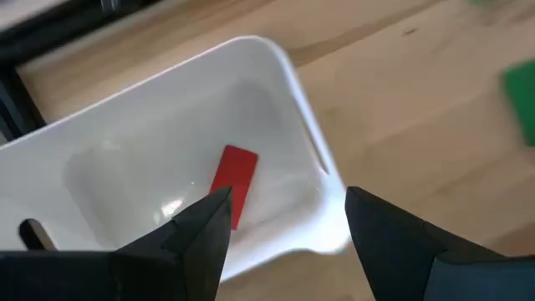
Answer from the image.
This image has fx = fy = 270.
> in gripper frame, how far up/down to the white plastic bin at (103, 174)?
1.5 in down
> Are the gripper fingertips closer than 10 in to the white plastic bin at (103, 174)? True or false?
True
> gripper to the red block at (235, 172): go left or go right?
left
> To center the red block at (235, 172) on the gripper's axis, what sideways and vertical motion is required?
1.5 in left; 1.5 in down
